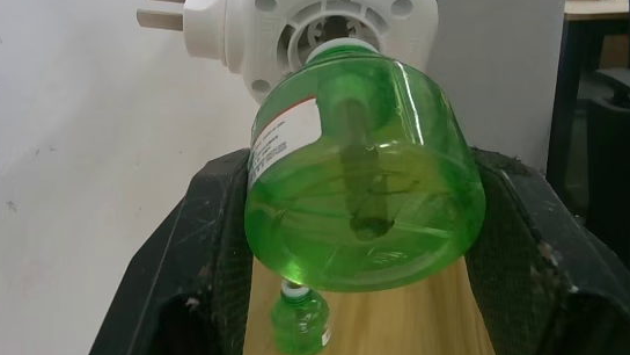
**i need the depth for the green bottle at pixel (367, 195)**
roughly 7.3 cm

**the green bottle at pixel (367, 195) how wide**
roughly 3.8 cm

